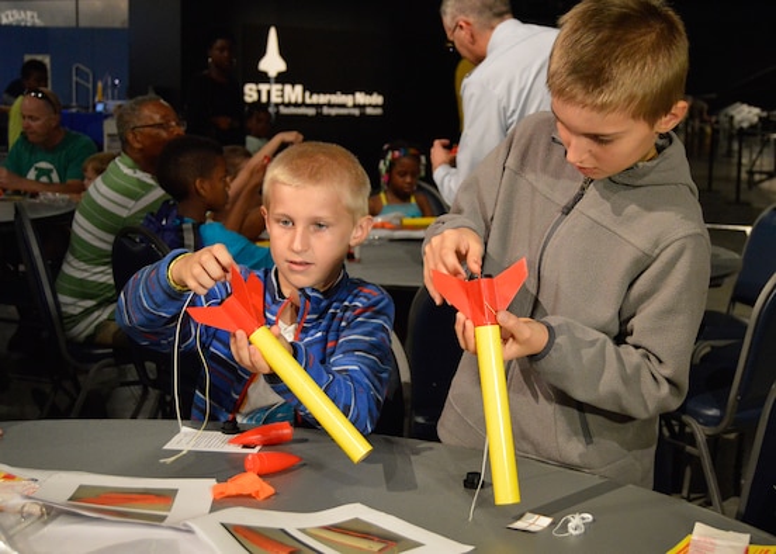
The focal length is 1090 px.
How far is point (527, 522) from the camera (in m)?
1.502
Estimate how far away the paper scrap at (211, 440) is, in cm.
181.4
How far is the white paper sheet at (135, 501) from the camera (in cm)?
154.4
